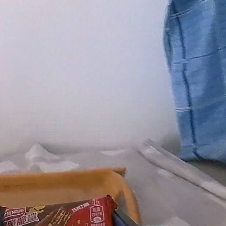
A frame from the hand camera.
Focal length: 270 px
Input: Estimate the camera's range to point (x=41, y=216).
Output: 0.128 m from the camera.
Input: Could you estimate how far point (x=193, y=173) is from the camera?
Output: Maybe 0.475 m.
Input: Point (x=15, y=164) is how far from the camera?
Output: I'd say 0.574 m.
Input: What is the distance between the camera and point (x=40, y=148)?
Output: Somewhere near 0.643 m.
Input: Could you estimate how far point (x=55, y=156) is from the camera?
Output: Approximately 0.627 m.
Input: Estimate the real-world distance between point (x=135, y=96) and point (x=94, y=150).
Output: I get 0.172 m.
Input: How far from the camera would you say point (x=135, y=96) is?
Output: Approximately 0.661 m.
